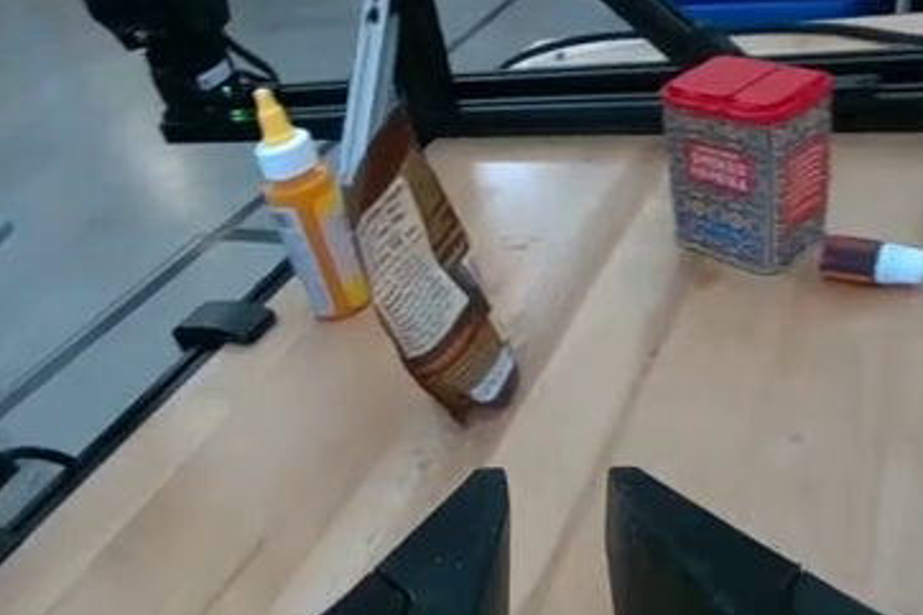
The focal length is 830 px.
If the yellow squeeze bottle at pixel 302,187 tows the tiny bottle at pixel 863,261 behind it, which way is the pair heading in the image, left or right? Left
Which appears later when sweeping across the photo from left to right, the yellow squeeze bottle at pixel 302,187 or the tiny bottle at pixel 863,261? The tiny bottle
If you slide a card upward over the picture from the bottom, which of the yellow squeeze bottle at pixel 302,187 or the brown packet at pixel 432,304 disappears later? The yellow squeeze bottle
